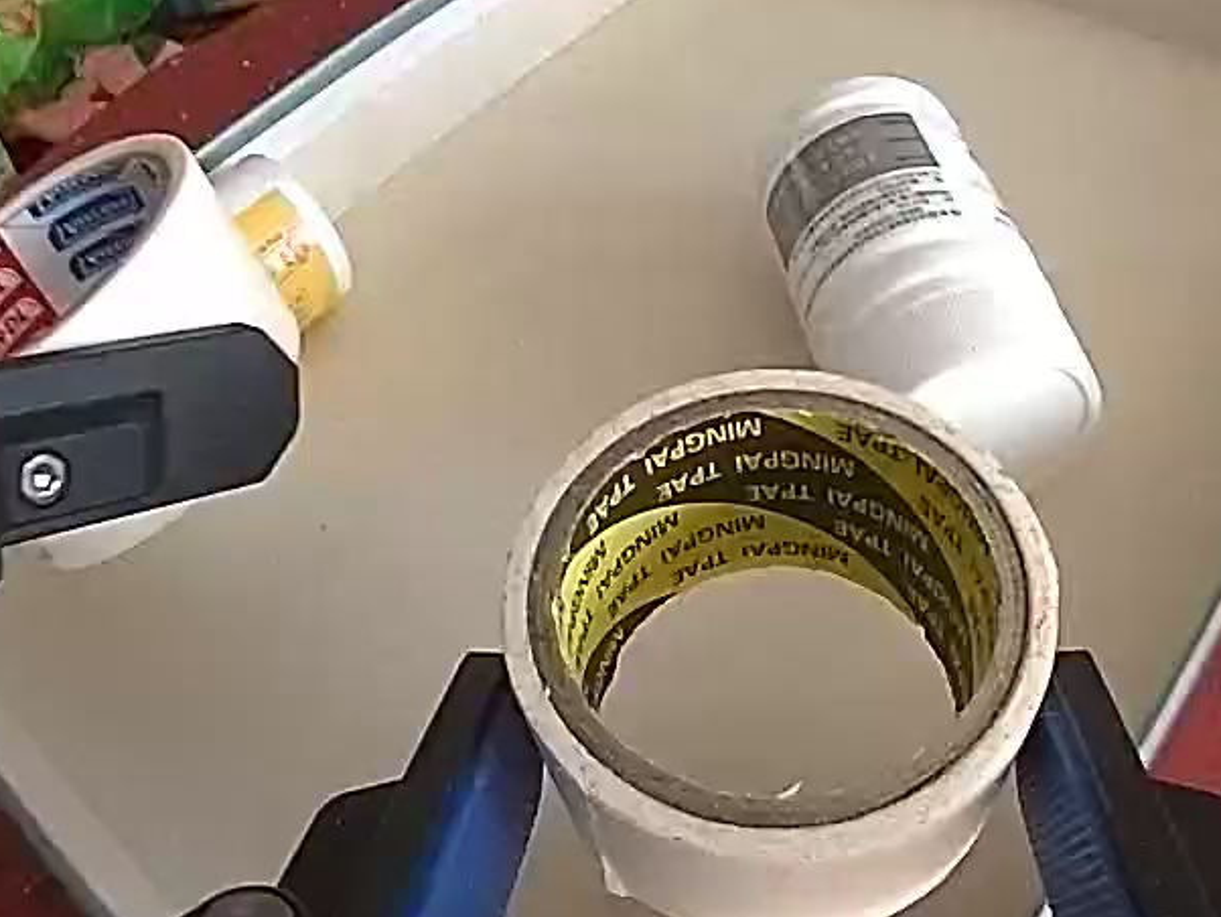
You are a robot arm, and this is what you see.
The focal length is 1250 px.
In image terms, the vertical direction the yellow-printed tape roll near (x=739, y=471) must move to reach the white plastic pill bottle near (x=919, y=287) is up.
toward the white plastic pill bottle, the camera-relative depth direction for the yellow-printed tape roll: farther
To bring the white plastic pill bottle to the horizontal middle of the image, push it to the left.
